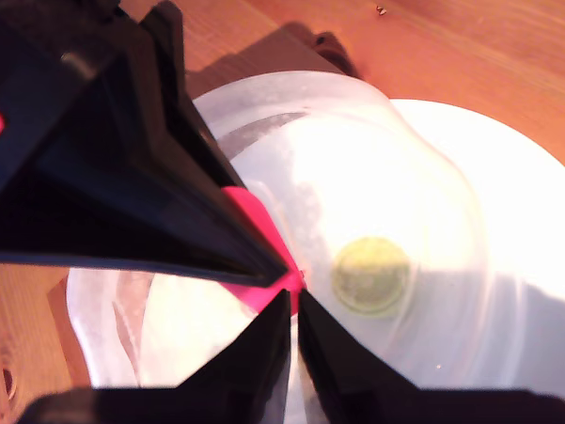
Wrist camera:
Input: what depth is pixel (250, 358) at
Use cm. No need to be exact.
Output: I'd say 9 cm.
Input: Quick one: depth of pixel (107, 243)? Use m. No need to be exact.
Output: Approximately 0.11 m.
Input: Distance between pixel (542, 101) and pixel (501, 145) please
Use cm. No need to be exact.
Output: roughly 4 cm
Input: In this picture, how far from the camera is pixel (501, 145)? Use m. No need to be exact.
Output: 0.18 m from the camera.
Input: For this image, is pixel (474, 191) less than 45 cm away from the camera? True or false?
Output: true
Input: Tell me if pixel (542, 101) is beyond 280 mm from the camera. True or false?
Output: false
